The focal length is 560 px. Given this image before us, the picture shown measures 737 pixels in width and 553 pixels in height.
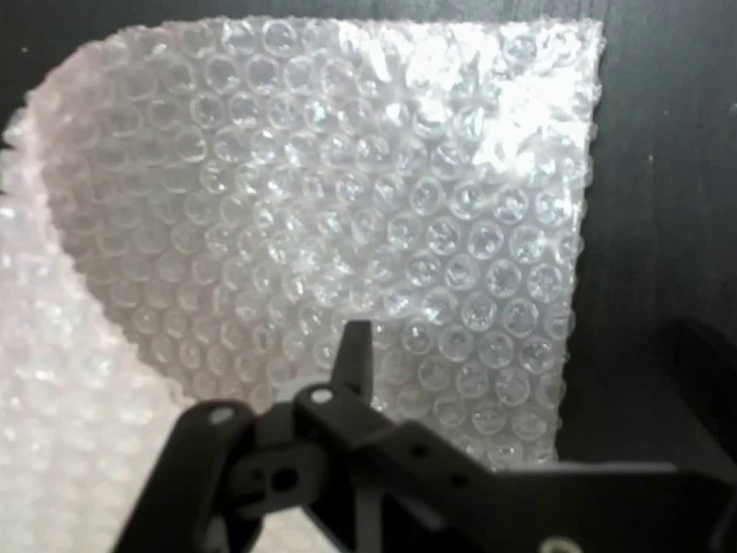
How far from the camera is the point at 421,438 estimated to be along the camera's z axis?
0.307 ft

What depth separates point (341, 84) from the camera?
15.5 centimetres

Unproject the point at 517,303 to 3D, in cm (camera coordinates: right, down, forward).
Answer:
(4.1, 0.8, 15.3)

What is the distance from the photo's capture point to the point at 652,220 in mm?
148

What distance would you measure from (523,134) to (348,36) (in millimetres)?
54

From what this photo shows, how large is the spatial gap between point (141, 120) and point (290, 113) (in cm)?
4.1

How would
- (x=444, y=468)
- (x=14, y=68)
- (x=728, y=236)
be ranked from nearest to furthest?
(x=444, y=468), (x=728, y=236), (x=14, y=68)

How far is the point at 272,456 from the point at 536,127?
0.103m

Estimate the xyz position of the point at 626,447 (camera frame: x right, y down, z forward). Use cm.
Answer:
(7.7, 5.1, 16.1)

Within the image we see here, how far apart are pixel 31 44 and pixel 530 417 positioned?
0.204 meters

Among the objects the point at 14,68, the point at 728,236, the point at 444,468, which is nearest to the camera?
the point at 444,468

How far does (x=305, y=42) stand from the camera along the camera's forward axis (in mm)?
155

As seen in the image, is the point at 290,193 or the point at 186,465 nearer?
the point at 186,465

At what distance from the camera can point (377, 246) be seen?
0.161 metres

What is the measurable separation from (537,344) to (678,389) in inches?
1.64

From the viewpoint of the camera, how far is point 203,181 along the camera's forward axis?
0.167 metres

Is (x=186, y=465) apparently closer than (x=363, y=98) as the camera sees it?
Yes

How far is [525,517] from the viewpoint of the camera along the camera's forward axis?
0.073 meters

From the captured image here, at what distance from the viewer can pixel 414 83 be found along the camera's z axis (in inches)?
5.94

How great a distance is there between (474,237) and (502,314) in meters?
0.023

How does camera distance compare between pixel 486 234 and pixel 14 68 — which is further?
pixel 14 68

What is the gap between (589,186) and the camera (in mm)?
152

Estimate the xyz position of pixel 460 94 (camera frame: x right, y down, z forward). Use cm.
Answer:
(2.5, -4.8, 14.9)
